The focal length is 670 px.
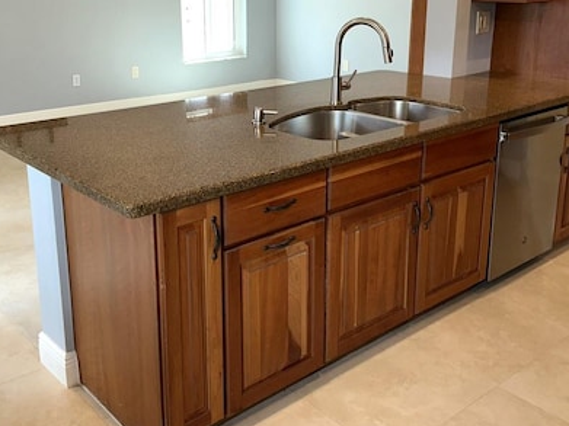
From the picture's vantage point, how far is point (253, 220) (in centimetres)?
191

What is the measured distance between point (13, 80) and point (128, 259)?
461cm

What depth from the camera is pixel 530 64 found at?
3.54m

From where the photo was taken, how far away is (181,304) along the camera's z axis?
182 cm

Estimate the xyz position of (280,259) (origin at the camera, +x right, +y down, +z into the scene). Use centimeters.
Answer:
(-1, 14, 203)

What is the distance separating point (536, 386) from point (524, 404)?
0.44 ft

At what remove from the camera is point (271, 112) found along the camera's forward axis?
2.41m

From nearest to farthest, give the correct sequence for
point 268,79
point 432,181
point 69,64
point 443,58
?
point 432,181, point 443,58, point 69,64, point 268,79

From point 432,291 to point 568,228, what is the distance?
1.16 meters

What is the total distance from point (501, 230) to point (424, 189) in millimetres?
662

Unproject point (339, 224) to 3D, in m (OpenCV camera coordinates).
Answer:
(0.18, 0.04, 2.18)

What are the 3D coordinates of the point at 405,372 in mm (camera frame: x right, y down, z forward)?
(427, 564, 2448)

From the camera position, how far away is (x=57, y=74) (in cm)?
606

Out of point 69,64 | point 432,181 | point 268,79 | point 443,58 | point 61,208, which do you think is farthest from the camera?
point 268,79

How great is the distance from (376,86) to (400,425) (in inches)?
64.8

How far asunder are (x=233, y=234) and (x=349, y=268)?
57cm

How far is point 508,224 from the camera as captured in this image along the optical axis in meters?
2.99

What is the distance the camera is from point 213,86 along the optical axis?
7292mm

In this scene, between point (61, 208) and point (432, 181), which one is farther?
point (432, 181)

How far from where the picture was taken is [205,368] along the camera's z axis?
1945 mm

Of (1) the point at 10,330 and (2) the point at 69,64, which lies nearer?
(1) the point at 10,330

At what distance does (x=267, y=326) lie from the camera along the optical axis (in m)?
2.07

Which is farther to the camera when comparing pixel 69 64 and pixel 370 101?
pixel 69 64
